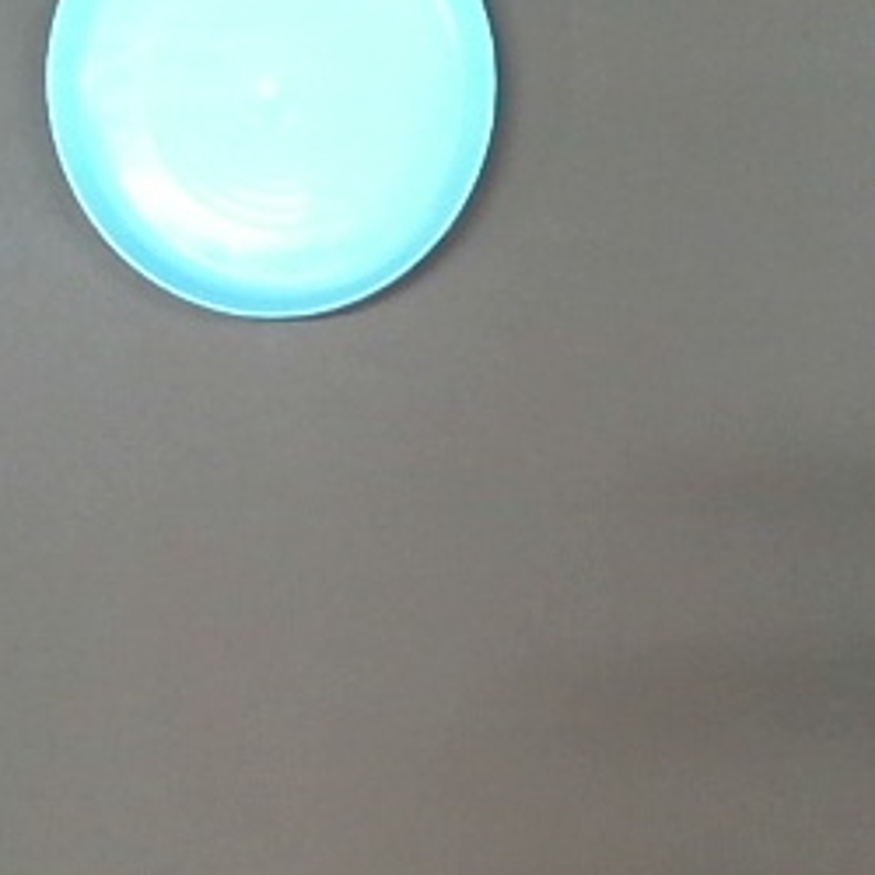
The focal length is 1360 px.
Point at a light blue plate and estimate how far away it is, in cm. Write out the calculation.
Location: (274, 40)
Endpoints: (47, 82), (495, 82)
Span in pixels = 495 - 47 = 448 px
True span ≈ 18.4 cm
Distance from the camera = focal length * true span / span in pixels = 1360 * 18.4 / 448 = 55.9 cm
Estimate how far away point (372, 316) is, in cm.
58.7
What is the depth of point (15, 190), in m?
0.58
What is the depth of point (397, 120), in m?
0.56
